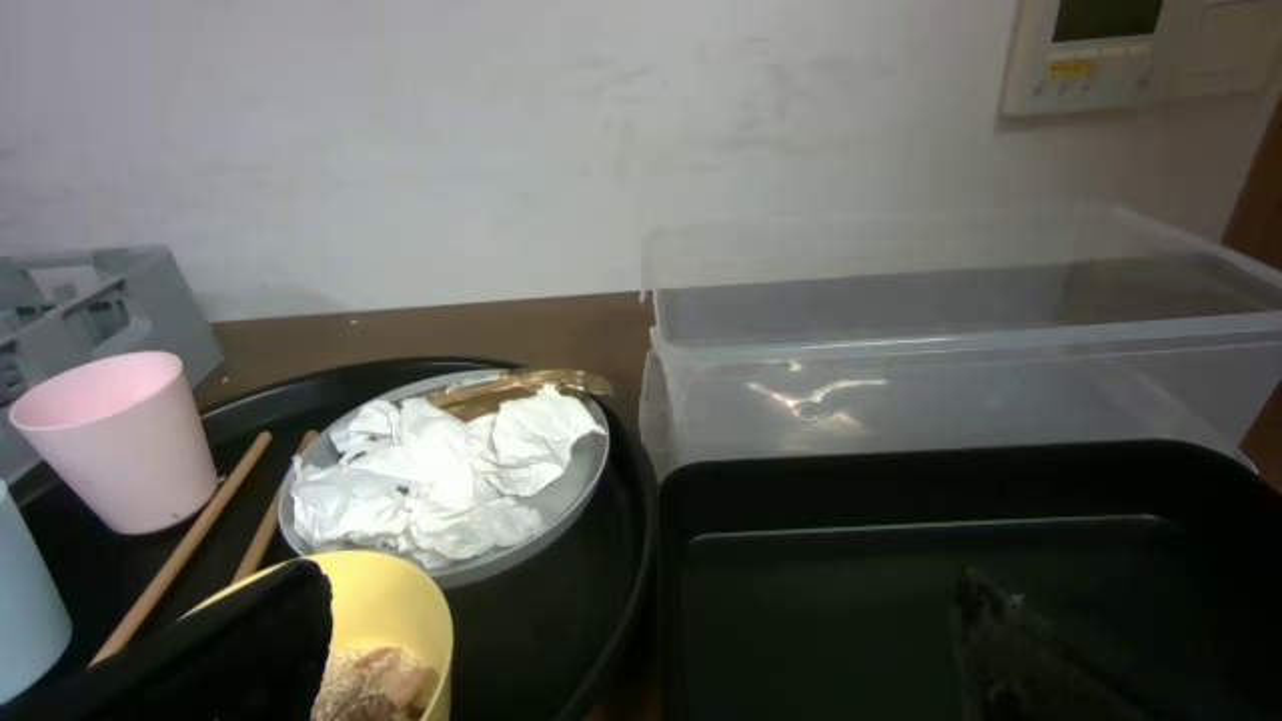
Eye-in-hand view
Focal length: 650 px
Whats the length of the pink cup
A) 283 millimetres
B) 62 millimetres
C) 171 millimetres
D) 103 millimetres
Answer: D) 103 millimetres
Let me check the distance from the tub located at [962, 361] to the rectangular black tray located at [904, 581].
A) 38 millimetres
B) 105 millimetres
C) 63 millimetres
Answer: B) 105 millimetres
